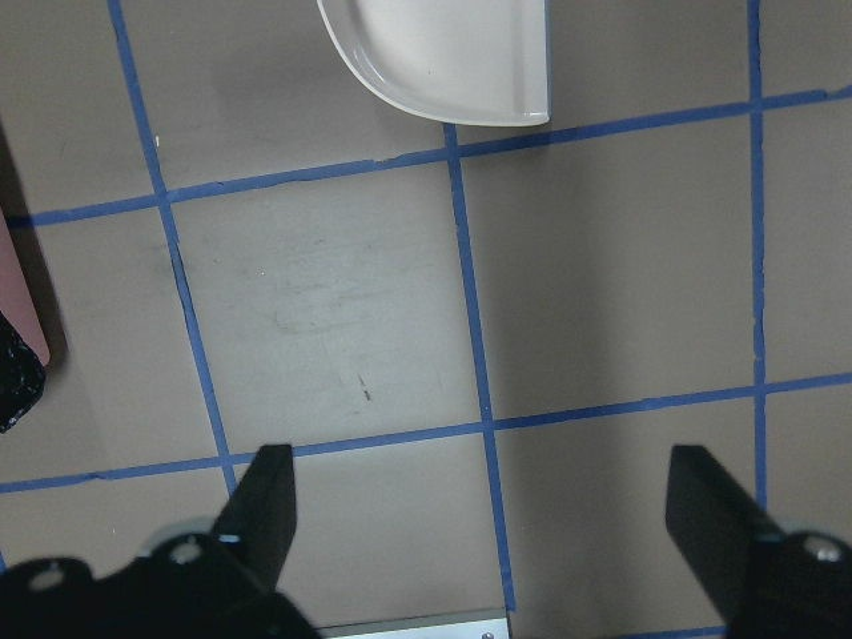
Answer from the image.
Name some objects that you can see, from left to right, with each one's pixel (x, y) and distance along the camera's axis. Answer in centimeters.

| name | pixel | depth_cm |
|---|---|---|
| pink object | [16, 305] | 49.5 |
| black plastic bag | [21, 373] | 44.5 |
| white plastic tray | [463, 61] | 47.6 |

